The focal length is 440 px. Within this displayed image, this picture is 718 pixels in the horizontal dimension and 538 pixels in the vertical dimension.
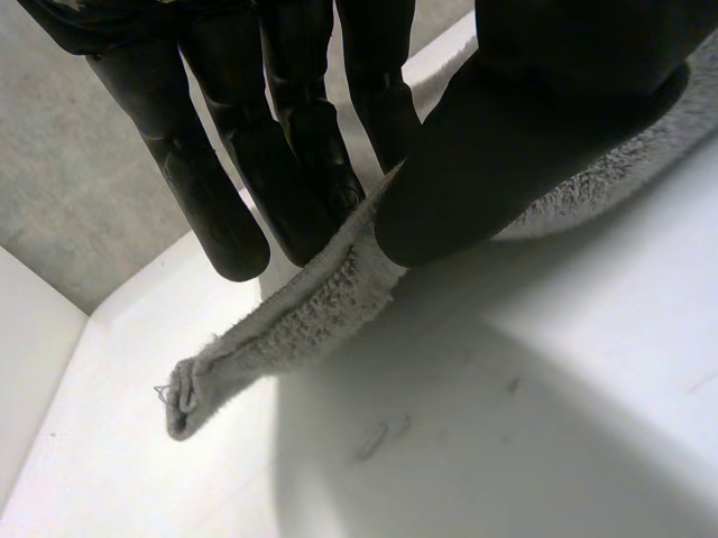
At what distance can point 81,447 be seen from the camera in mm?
319

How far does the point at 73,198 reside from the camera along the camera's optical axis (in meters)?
0.597

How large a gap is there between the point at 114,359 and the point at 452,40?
59.9 cm

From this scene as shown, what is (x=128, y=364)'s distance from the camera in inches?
15.39

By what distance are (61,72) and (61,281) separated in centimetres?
28.1

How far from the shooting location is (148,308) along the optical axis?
1.593 ft

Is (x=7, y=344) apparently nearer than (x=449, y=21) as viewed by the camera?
Yes

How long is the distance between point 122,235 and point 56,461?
385 millimetres

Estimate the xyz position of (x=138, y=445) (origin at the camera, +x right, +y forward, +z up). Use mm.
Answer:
(-139, 275, -109)

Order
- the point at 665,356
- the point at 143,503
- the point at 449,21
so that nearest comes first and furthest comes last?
1. the point at 665,356
2. the point at 143,503
3. the point at 449,21

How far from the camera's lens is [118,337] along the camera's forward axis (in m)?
0.469

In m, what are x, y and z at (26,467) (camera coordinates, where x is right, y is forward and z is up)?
(-0.265, 0.347, -0.155)

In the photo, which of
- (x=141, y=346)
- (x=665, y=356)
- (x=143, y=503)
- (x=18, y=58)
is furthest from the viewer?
(x=18, y=58)

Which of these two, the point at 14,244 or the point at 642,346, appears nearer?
the point at 642,346

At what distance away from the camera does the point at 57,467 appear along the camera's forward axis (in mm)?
315

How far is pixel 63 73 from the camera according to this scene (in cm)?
54.9

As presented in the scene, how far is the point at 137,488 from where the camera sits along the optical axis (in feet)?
0.791

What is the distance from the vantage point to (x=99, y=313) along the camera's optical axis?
23.74 inches

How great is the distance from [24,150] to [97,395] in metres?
0.379

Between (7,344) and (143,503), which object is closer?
(143,503)

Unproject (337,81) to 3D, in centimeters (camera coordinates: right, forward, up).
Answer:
(-3.5, 67.0, 29.3)

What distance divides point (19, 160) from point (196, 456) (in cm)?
54.0

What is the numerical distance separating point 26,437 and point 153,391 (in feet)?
0.528
